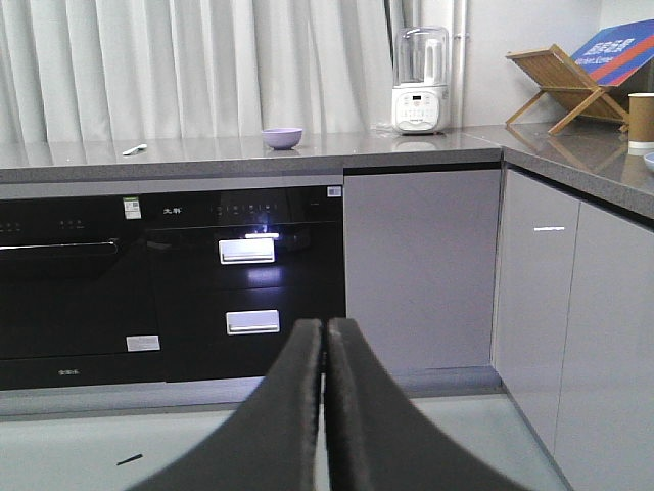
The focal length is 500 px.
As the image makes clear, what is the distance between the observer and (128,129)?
6.624 ft

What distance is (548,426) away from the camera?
4.123ft

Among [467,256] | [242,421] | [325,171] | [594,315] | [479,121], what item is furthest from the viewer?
[479,121]

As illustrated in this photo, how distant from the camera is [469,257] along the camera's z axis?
5.000 feet

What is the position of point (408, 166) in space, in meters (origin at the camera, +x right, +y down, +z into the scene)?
(0.235, -0.182, 1.451)

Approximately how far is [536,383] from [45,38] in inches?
79.83

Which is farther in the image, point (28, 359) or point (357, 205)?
point (28, 359)

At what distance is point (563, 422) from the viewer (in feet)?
3.864

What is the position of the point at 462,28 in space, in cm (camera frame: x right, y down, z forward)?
(51.4, -76.0, 192.2)

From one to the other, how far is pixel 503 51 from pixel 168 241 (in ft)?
4.721

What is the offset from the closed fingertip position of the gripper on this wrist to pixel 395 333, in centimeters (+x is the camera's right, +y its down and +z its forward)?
(21.6, 29.2, 144.6)

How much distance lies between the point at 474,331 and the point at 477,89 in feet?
3.204

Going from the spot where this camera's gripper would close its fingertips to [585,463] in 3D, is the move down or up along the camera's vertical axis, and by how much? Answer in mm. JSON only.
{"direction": "down", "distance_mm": 469}

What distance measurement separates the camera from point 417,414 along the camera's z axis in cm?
8.0

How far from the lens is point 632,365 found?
91.6 centimetres

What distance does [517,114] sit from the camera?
199.7 cm

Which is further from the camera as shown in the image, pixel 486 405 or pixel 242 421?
pixel 486 405

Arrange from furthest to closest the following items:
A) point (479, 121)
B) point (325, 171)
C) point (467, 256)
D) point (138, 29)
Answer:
point (479, 121), point (138, 29), point (467, 256), point (325, 171)

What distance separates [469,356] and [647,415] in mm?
741

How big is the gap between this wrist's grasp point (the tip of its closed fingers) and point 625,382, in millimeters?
1013

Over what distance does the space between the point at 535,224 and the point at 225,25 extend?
52.87 inches

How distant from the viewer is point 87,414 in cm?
164.5

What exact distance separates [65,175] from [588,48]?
1.817 metres

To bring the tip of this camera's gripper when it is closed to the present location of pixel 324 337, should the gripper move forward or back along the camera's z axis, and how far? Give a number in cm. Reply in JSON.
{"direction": "back", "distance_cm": 3.5}

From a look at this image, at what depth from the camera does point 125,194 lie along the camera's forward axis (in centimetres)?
145.5

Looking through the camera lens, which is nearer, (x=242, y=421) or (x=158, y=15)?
(x=242, y=421)

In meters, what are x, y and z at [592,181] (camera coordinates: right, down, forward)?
(0.525, -0.095, 1.007)
